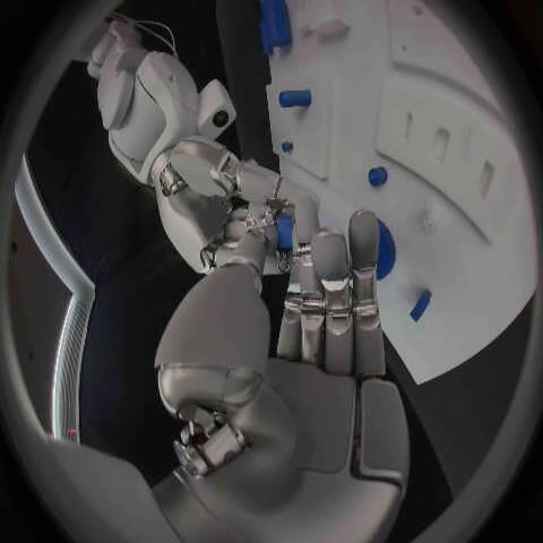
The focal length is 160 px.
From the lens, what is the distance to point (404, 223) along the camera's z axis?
0.363 feet

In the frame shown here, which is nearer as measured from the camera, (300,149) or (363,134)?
(363,134)

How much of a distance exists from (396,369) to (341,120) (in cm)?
27.6

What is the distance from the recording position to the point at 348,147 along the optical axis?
13.6cm

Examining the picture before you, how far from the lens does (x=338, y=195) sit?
183mm

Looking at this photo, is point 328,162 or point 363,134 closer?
point 363,134

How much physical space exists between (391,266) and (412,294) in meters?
0.034

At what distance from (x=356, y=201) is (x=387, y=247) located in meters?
0.058

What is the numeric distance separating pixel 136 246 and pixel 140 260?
21.6 centimetres

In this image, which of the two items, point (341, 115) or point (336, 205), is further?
point (336, 205)

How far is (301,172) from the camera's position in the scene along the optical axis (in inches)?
9.48

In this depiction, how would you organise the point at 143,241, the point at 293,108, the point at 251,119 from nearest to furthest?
the point at 293,108, the point at 251,119, the point at 143,241

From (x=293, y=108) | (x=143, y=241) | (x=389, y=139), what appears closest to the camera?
(x=389, y=139)

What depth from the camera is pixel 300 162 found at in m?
0.212

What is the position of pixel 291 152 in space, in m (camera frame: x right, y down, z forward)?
(0.028, -0.154, 0.221)

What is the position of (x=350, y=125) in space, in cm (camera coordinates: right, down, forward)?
(7.8, -12.0, 12.0)

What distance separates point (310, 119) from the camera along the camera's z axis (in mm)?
151

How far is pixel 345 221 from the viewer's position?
191 mm

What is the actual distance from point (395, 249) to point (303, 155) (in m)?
0.159

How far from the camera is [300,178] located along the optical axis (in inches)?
9.91

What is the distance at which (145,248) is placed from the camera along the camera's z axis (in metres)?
1.162

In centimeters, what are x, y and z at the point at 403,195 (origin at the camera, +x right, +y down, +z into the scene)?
(11.5, -5.4, 10.2)

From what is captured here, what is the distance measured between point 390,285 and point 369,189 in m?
0.092
